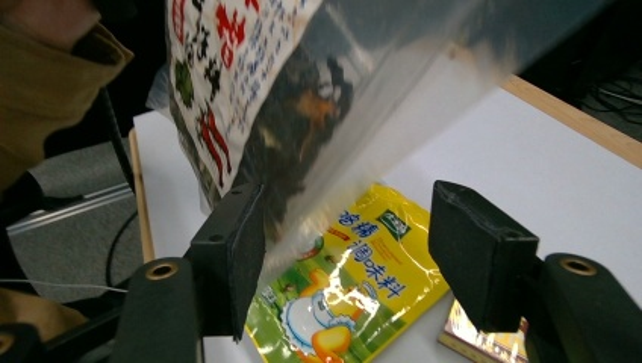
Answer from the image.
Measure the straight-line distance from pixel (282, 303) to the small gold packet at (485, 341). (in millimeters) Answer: 151 millimeters.
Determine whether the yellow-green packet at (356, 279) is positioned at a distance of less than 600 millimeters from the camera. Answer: Yes.
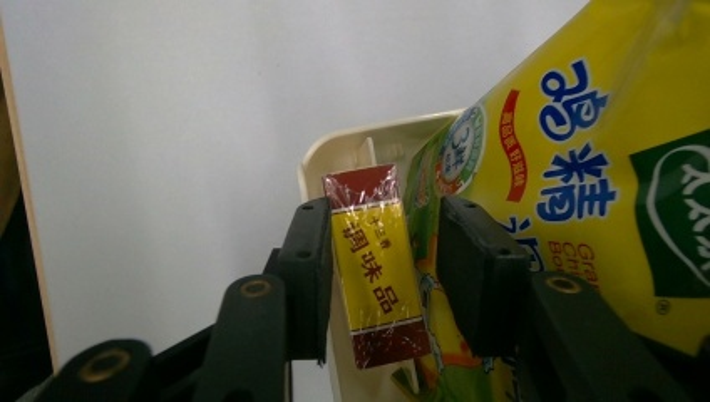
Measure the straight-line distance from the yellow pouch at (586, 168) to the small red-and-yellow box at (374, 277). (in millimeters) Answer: 71 millimeters.
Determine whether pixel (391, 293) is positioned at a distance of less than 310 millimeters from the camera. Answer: Yes.
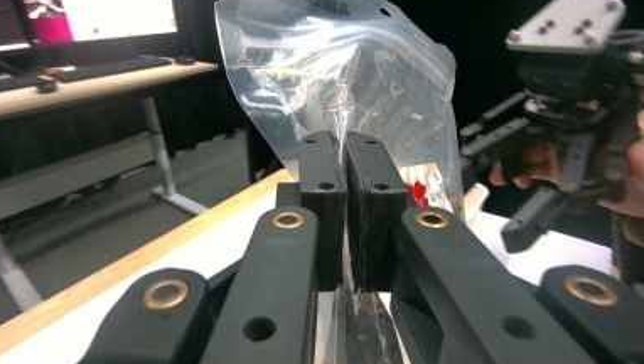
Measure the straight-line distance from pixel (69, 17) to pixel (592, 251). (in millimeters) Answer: 1822 millimeters.
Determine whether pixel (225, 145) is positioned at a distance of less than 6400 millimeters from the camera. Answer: Yes.
